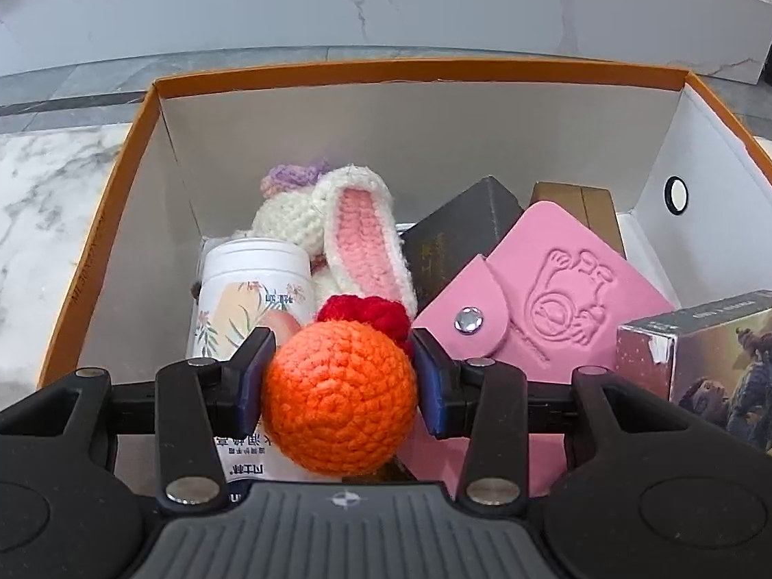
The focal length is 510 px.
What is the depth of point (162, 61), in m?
1.312
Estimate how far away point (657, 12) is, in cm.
112.9
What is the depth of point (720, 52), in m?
1.171
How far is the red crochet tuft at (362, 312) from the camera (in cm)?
13.8
